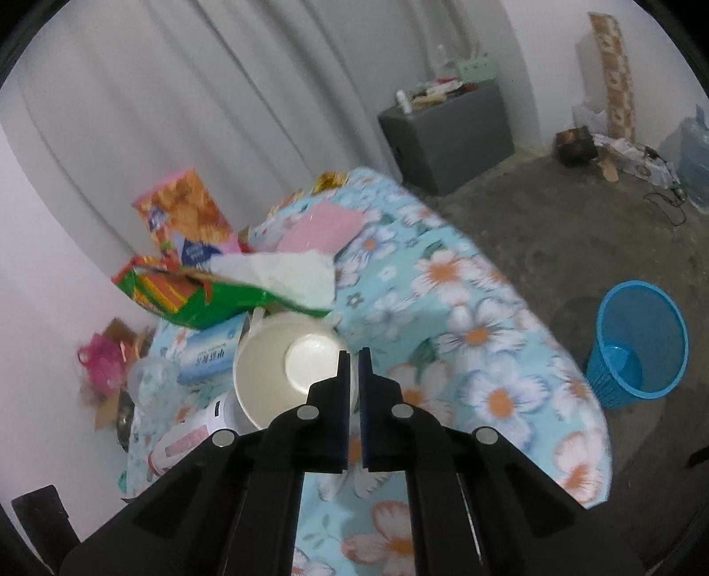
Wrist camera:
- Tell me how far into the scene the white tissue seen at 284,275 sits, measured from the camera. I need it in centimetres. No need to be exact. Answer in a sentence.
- The distance between the lens and the white tissue seen at 284,275 is 27 cm.
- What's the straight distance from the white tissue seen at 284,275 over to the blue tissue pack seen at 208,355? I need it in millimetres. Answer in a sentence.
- In the real scene, the white tissue seen at 284,275 and the blue tissue pack seen at 208,355 are separated by 129 mm, point to point.
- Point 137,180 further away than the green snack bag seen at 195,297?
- yes
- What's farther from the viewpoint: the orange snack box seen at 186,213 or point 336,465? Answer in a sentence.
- Between the orange snack box seen at 186,213 and point 336,465, the more distant from the lens is the orange snack box seen at 186,213.
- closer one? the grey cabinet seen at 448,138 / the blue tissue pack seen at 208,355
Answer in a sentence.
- Between the grey cabinet seen at 448,138 and the blue tissue pack seen at 208,355, the one more in the foreground is the blue tissue pack.
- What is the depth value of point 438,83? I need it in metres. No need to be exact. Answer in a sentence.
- Relative to the camera, point 438,83 sits at a depth of 0.94 m.
